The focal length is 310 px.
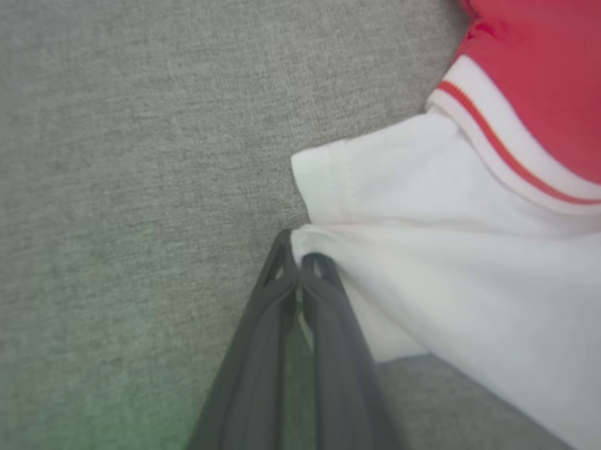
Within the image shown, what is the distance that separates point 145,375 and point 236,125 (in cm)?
7.3

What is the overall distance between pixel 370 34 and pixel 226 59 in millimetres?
46

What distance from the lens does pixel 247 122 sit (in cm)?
9.0

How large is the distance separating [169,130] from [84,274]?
47mm

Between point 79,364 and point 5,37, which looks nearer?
point 79,364

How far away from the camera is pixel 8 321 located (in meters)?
0.09

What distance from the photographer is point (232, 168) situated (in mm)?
88

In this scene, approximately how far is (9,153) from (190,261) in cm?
6.9

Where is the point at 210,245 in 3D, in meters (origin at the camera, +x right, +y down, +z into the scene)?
(-0.025, 0.006, 0.085)

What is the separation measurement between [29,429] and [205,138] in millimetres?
92

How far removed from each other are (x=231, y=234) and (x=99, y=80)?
0.07 meters

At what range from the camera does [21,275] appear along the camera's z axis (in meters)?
0.09

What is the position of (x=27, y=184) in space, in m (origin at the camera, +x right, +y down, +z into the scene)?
(-0.082, -0.012, 0.092)

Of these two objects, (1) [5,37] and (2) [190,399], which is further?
(1) [5,37]

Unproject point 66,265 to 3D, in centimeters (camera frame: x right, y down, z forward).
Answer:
(-6.5, 1.1, 8.7)

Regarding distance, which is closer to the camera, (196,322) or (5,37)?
(196,322)

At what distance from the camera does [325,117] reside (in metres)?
0.09

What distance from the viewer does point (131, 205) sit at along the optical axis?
0.289 feet

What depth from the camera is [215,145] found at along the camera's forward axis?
0.09 metres

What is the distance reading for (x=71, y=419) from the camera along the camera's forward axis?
0.08 meters

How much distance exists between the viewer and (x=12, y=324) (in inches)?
3.36
